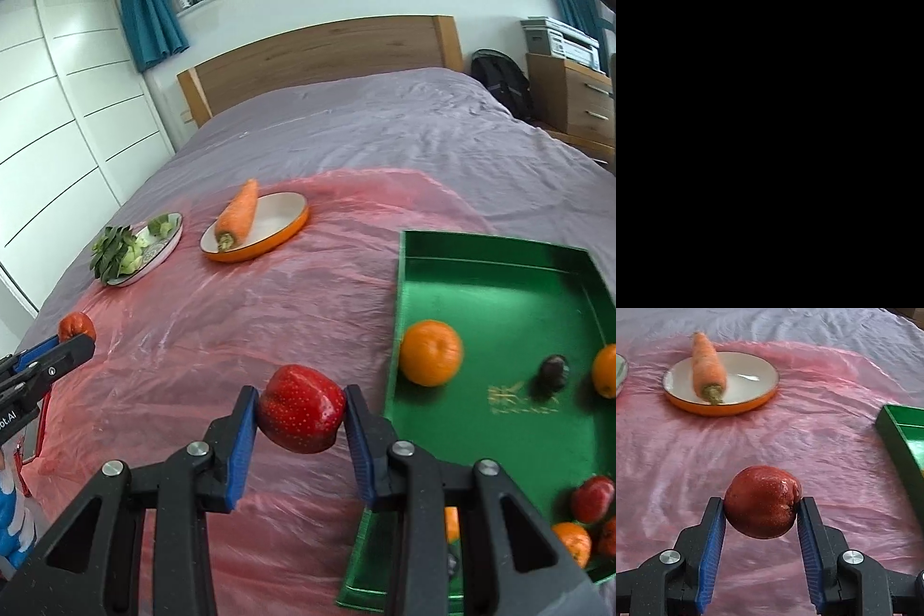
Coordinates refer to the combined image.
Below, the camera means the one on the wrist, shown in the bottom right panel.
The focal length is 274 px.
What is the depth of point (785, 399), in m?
0.384
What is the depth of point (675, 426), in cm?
32.6
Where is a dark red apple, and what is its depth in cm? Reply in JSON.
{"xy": [762, 508], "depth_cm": 10.6}
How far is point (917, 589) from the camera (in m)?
0.062
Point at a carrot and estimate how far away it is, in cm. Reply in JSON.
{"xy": [707, 368], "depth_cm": 35.2}
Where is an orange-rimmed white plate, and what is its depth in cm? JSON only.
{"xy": [753, 383], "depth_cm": 40.1}
